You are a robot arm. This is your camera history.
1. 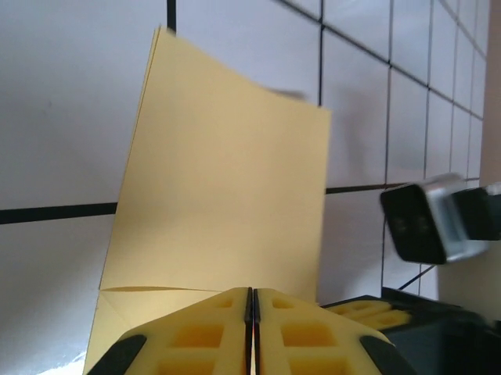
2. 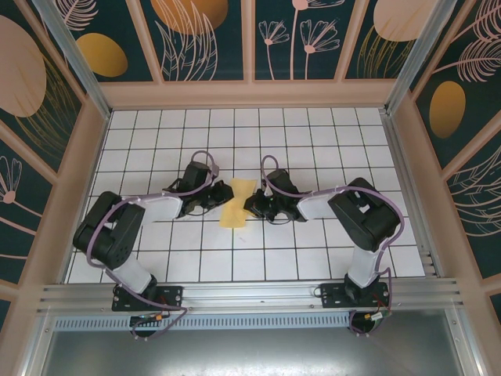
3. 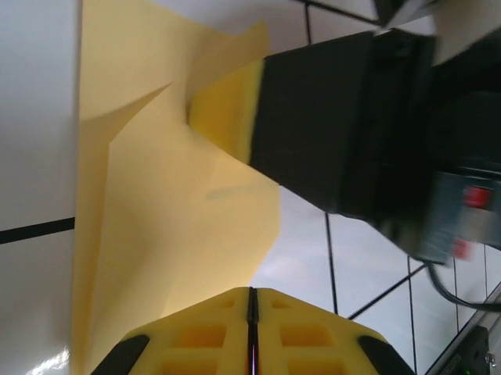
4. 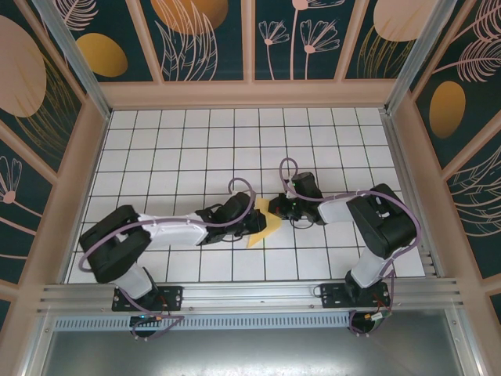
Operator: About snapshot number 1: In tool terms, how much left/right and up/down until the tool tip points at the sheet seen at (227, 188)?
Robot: Left: 11 millimetres, then up: 11 millimetres
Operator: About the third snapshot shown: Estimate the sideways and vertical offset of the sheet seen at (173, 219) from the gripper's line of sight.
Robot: Left: 33 millimetres, then up: 4 millimetres
